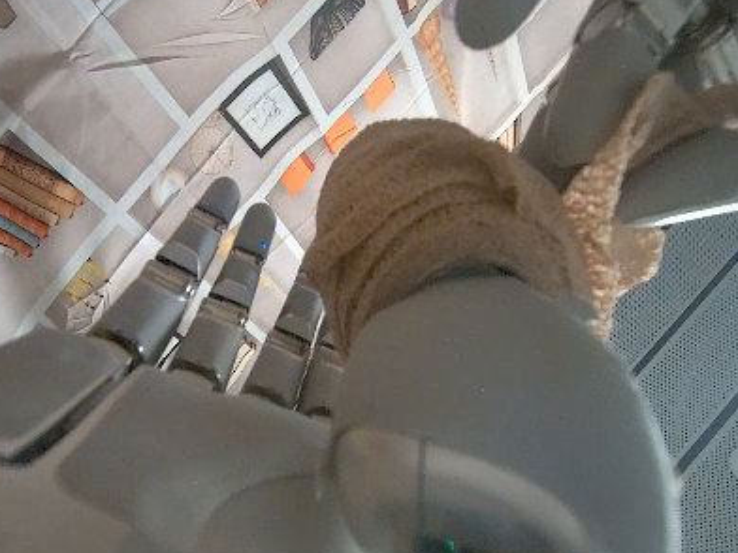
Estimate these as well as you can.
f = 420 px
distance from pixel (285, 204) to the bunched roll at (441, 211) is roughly 64.7 centimetres
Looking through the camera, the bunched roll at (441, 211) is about 8.4 centimetres away.
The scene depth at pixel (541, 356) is 6.5 centimetres.
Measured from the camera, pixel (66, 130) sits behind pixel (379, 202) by 37.8 centimetres.
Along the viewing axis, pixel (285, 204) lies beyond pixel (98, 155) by 20.8 centimetres.
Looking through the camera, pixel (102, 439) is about 5.5 centimetres away.
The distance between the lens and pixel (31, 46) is 43.0 centimetres.
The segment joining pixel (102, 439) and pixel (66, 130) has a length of 56.3 centimetres.
